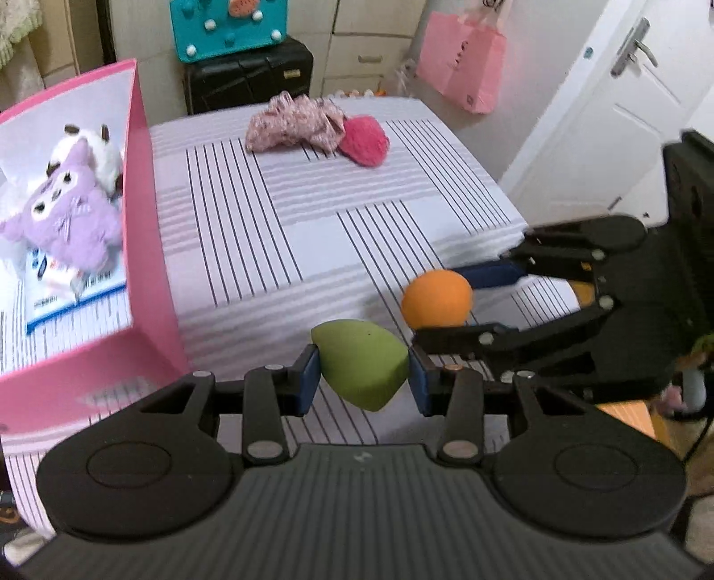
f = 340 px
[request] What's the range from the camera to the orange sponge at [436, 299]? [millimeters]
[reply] about 178 millimeters
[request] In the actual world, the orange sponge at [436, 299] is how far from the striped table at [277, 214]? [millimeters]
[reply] about 170 millimeters
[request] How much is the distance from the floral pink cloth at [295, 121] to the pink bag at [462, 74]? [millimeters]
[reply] about 774 millimeters
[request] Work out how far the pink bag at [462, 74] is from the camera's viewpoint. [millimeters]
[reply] about 812 millimeters
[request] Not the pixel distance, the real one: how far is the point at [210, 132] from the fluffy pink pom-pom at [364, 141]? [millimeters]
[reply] about 175 millimeters
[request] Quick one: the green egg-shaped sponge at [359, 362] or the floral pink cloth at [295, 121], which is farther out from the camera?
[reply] the floral pink cloth
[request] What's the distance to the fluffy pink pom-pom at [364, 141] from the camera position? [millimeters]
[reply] about 320 millimeters
